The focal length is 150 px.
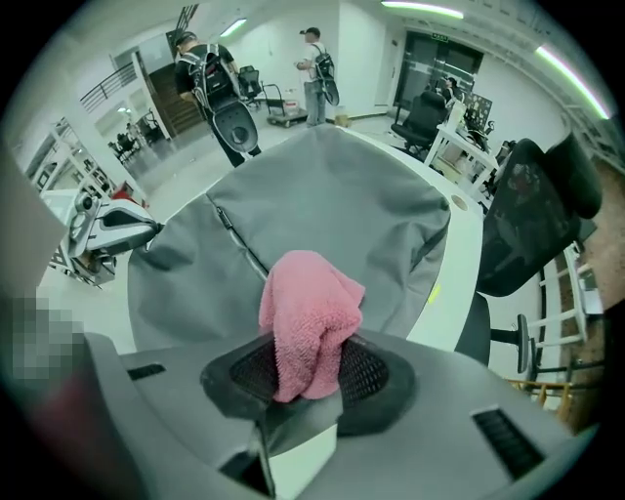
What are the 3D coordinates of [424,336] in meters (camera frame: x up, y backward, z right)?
(-0.121, -0.169, 0.166)

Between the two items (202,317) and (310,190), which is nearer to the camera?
(202,317)

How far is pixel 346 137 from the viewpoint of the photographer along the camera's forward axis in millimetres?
199

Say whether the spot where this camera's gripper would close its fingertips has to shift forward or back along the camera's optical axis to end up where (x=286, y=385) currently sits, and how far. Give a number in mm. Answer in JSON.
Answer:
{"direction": "back", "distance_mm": 31}

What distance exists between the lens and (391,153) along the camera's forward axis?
1.274ft

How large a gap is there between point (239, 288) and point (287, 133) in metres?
3.00

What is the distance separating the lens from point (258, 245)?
0.17 meters

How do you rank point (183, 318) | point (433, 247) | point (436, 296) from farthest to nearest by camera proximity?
point (436, 296), point (433, 247), point (183, 318)

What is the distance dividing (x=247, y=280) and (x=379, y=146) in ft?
1.81

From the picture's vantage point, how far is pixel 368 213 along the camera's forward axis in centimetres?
18.9

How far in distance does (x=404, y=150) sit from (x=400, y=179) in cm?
234.0

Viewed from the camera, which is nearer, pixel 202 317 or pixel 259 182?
pixel 202 317

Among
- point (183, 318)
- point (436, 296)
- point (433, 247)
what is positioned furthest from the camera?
point (436, 296)

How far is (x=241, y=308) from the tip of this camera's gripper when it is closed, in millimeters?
71

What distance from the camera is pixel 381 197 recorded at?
18.9 centimetres

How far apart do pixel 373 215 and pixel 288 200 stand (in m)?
0.12

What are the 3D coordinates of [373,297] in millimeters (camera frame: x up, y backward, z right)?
(-40, -129, 58)

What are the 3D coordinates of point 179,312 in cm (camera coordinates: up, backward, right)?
(-7.1, -13.7, -16.1)

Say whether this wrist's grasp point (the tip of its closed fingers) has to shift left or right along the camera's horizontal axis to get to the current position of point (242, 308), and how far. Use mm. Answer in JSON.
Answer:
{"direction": "left", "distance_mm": 63}

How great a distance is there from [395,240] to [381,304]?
79mm

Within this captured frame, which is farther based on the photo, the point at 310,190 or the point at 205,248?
the point at 310,190

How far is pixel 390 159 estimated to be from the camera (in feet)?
0.59

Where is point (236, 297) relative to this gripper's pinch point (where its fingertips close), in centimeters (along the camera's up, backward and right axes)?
(0.8, -3.6, -7.1)

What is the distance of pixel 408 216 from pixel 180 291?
0.32 meters

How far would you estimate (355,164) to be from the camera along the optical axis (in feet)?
0.65

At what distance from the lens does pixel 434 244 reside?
162mm

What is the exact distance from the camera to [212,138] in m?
2.31
